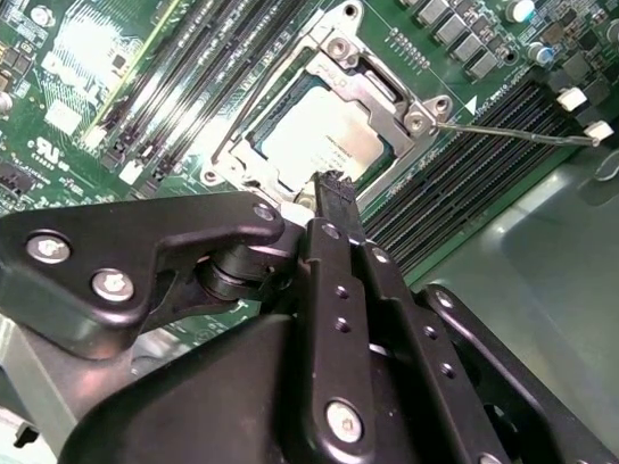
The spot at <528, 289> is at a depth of 19.1 centimetres.
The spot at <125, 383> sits 6.8 centimetres from the camera.
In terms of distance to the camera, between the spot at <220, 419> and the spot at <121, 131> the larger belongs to the spot at <121, 131>.
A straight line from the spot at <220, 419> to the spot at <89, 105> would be 17.6 centimetres long.
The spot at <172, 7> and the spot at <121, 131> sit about 5.6 centimetres from each other.
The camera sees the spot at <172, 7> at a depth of 17.4 centimetres.
